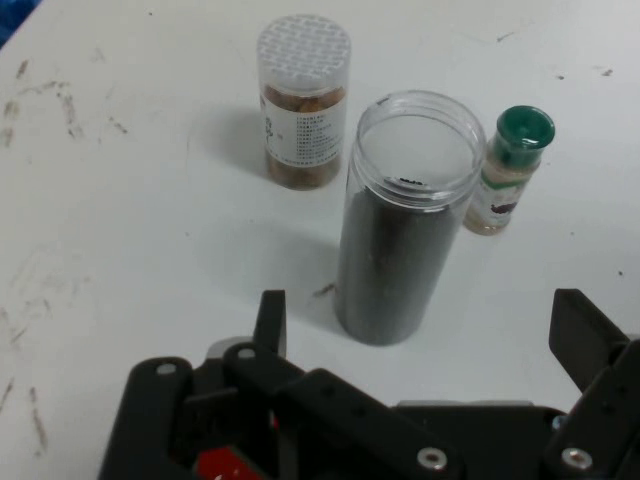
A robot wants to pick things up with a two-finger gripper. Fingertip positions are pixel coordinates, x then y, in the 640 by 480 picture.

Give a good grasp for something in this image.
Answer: [[332, 160], [494, 197]]

